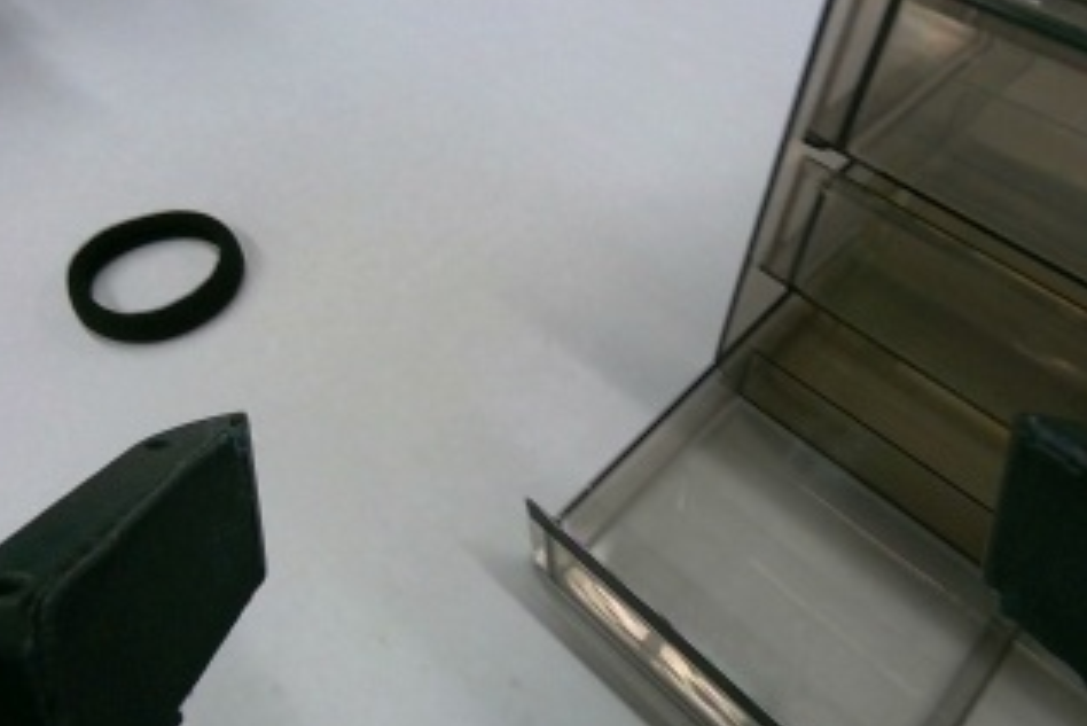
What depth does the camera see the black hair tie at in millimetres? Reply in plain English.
The black hair tie sits about 202mm away.
